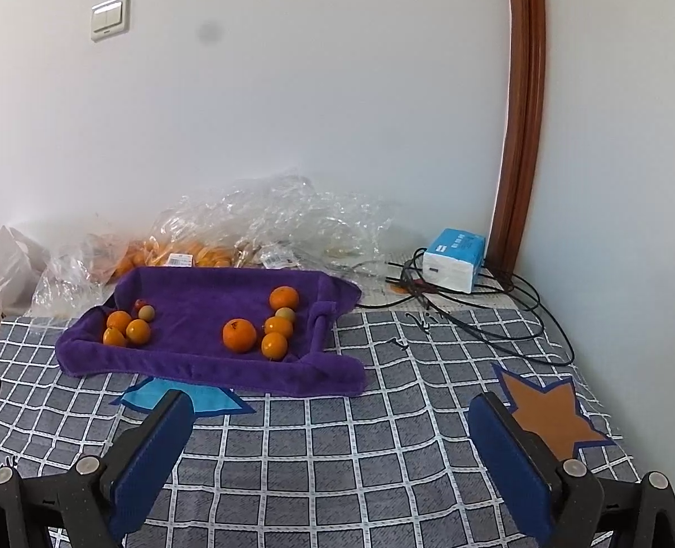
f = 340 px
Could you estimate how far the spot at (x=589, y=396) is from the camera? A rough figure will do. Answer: 35 centimeters.
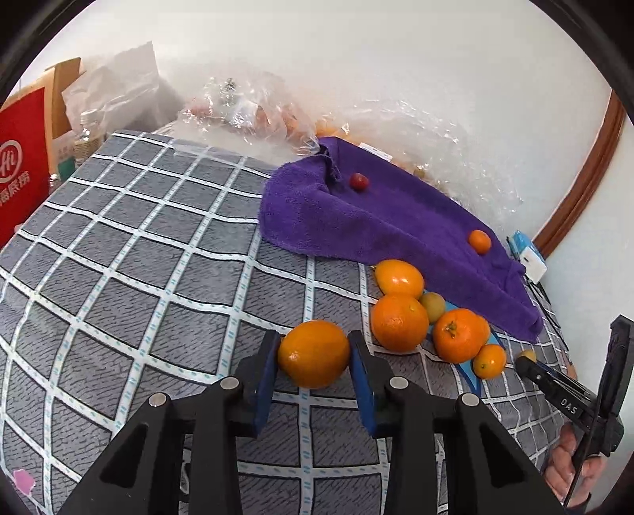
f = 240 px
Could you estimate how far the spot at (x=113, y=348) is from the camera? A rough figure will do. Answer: 8 centimeters.
